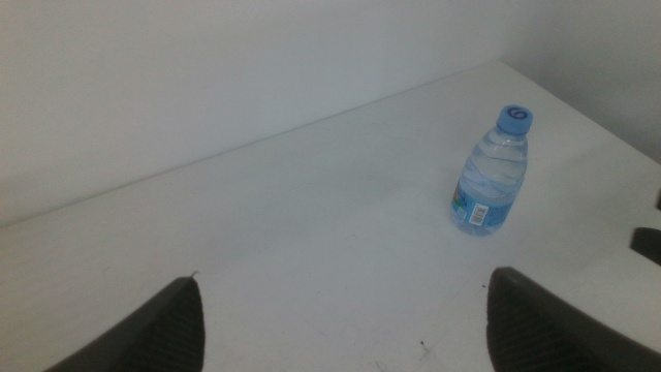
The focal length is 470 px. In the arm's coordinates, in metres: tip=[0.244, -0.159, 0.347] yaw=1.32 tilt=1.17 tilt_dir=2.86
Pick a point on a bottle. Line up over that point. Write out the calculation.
Bottle: pixel (490, 182)
Where the gripper would land: below the picture
Gap right in the picture ≈ 0.180 m
Gap up in the picture ≈ 0.287 m
Picture right, in the arm's axes = (cos(yaw), sin(yaw)) = (cos(1.32), sin(1.32)) = (0.248, 0.969)
Picture up, in the arm's axes = (-sin(yaw), cos(yaw)) = (-0.969, 0.248)
Move = gap right × picture right + gap up × picture up = 0.180 × (0.248, 0.969) + 0.287 × (-0.969, 0.248) = (-0.233, 0.246) m
Goal = tip + move = (0.244, -0.159) + (-0.233, 0.246) = (0.011, 0.087) m
Distance to move = √((-0.233)² + 0.246²) = 0.339 m
Lined up before moving (within 0.02 m)? 0.339 ≥ 0.02, so no
